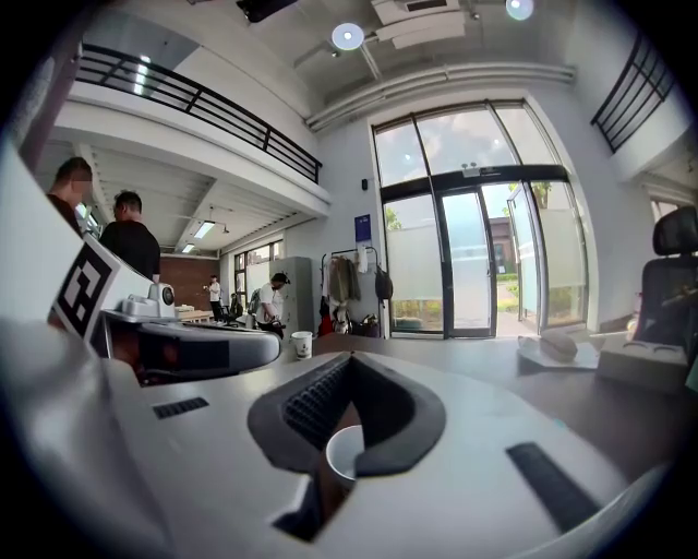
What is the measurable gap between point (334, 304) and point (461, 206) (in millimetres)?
2601

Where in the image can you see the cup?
(343, 450)

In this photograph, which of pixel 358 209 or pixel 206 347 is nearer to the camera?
pixel 206 347

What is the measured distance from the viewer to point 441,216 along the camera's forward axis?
241.0cm

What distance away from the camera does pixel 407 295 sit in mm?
2727

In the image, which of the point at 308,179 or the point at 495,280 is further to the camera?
the point at 308,179

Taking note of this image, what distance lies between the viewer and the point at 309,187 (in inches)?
104.23

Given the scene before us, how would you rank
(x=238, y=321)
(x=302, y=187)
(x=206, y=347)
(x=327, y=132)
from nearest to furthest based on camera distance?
(x=206, y=347)
(x=302, y=187)
(x=327, y=132)
(x=238, y=321)

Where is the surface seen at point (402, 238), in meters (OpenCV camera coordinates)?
(0.893, -0.592, 2.774)

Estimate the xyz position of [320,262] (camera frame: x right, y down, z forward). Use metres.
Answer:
(-0.638, -0.194, 3.221)

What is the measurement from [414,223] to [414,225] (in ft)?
0.130

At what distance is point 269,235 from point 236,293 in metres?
2.912

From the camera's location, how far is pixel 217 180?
175.8 centimetres

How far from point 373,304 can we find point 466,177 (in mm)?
2602

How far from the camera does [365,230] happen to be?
108.35 inches

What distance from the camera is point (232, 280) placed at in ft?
17.159

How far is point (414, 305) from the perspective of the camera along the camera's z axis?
2.665m

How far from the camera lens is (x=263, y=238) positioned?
4366mm
